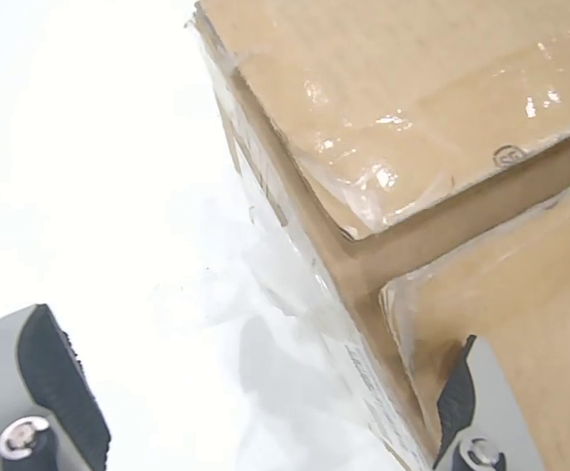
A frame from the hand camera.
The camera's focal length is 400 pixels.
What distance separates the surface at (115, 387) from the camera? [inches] approx. 11.4 in
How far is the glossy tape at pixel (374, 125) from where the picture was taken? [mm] approx. 144 mm
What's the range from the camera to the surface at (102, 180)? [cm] approx. 32.0 cm
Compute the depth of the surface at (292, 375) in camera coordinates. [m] approx. 0.298 m
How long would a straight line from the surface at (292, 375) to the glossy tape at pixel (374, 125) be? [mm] approx. 213 mm
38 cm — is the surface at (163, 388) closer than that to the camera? yes
